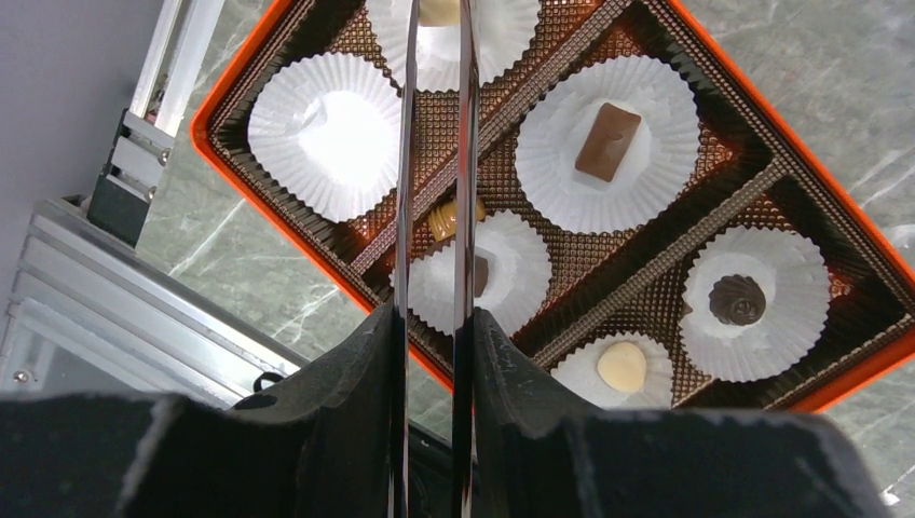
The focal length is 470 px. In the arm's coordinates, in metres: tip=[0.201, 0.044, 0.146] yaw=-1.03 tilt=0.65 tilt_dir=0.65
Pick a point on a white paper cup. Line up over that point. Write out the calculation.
White paper cup: pixel (324, 135)
Going straight down, the gripper lands at: (466, 236)
Error right in the image ~ -0.082 m
Error up in the image ~ 0.058 m
Image right, in the arm's axes = (cos(yaw), sin(yaw)) = (cos(-1.03), sin(-1.03)) = (0.515, -0.857)
Image up, in the arm's axes = (-sin(yaw), cos(yaw)) = (0.857, 0.515)
Move = error right * image right + error up * image up = -0.082 * (0.515, -0.857) + 0.058 * (0.857, 0.515) = (0.007, 0.100) m
New position = tip + move = (0.201, 0.044) + (0.007, 0.100) = (0.208, 0.144) m
Length of the move = sqrt(0.007**2 + 0.100**2) = 0.100 m
Lined up already (within 0.02 m)? 0.100 >= 0.02, so no
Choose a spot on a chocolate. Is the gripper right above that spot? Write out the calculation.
Chocolate: pixel (606, 141)
Going straight down, the gripper lands at: (466, 236)
Error right in the image ~ 0.073 m
Error up in the image ~ 0.055 m
Image right, in the arm's axes = (cos(yaw), sin(yaw)) = (cos(-1.03), sin(-1.03)) = (0.515, -0.857)
Image up, in the arm's axes = (-sin(yaw), cos(yaw)) = (0.857, 0.515)
Move = error right * image right + error up * image up = 0.073 * (0.515, -0.857) + 0.055 * (0.857, 0.515) = (0.085, -0.034) m
New position = tip + move = (0.201, 0.044) + (0.085, -0.034) = (0.286, 0.010) m
Length of the move = sqrt(0.085**2 + (-0.034)**2) = 0.092 m
Lined up (within 0.02 m)? 0.092 >= 0.02, so no
